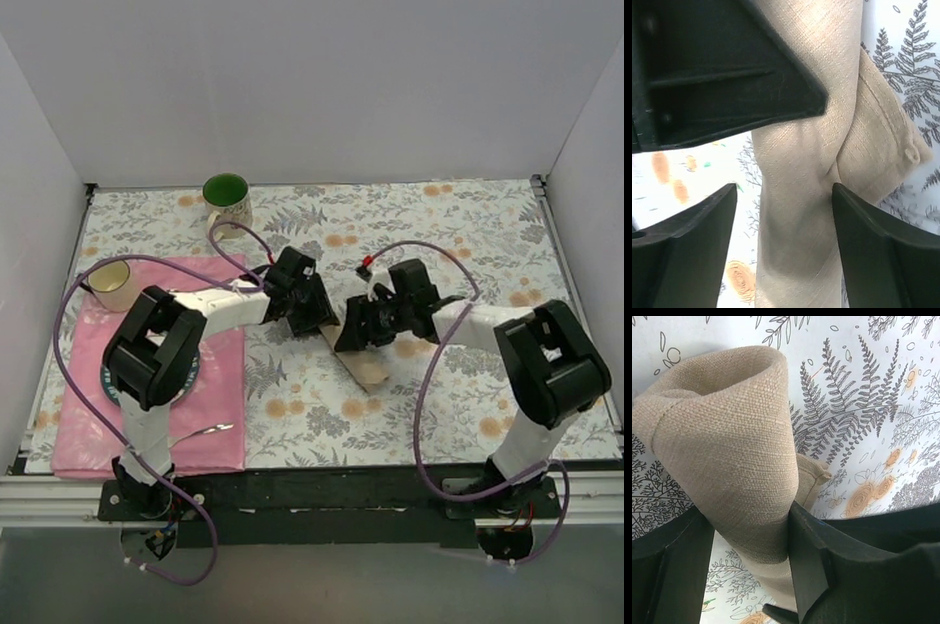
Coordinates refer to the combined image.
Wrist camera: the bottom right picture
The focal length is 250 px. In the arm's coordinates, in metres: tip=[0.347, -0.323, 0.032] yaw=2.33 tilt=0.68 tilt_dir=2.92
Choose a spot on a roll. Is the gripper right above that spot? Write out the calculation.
Roll: at (723, 431)
Going straight down, the gripper lands at: (748, 502)
Error right in the picture ≈ -0.028 m
Error up in the picture ≈ 0.058 m
Picture right, in the arm's axes = (cos(yaw), sin(yaw)) = (cos(2.33), sin(2.33)) = (-0.688, 0.725)
Picture up, in the arm's axes = (-sin(yaw), cos(yaw)) = (-0.725, -0.688)
Move = error right · picture right + error up · picture up = -0.028 · (-0.688, 0.725) + 0.058 · (-0.725, -0.688) = (-0.023, -0.060) m
New position = tip + move = (0.347, -0.323) + (-0.023, -0.060) = (0.324, -0.383) m
Distance to move = √((-0.023)² + (-0.060)²) = 0.064 m
Lined up (within 0.02 m)? 0.064 ≥ 0.02, so no
